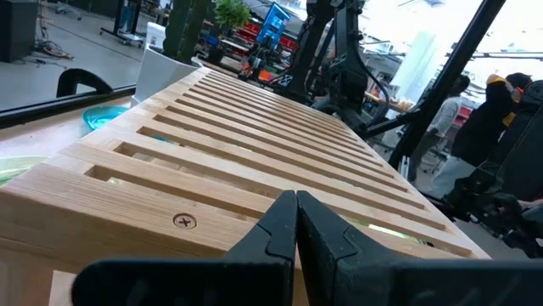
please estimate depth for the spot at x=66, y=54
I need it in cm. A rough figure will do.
355 cm

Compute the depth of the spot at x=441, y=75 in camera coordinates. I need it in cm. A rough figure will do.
72 cm

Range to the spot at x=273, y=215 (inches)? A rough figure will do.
3 in

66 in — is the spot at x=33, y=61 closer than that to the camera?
no

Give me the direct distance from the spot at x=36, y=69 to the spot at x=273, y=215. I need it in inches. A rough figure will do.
152 in

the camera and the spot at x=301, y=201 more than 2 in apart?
yes

